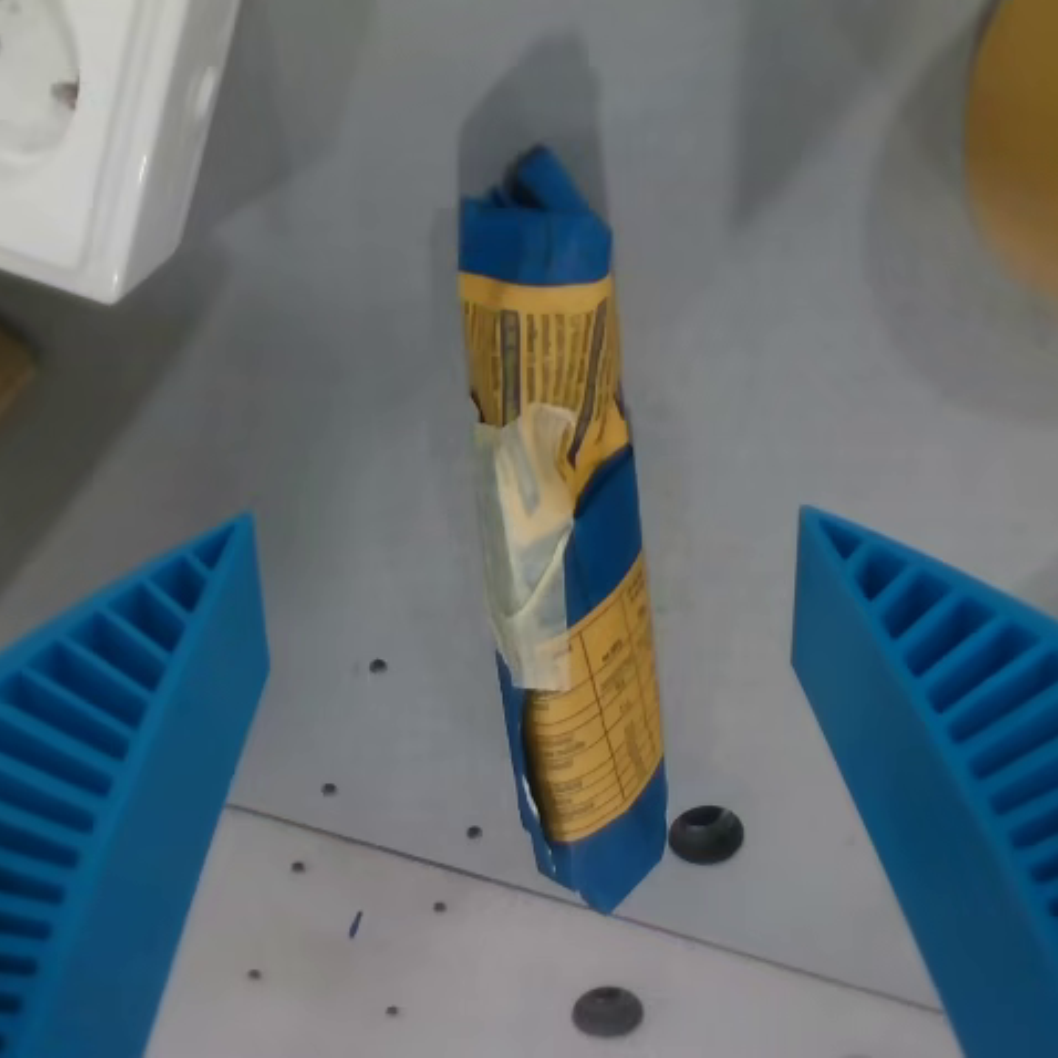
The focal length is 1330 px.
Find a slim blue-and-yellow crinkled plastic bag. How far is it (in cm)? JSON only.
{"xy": [558, 510], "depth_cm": 24.5}
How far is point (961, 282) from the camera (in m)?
0.260
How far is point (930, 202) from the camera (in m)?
0.253
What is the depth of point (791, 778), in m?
0.313
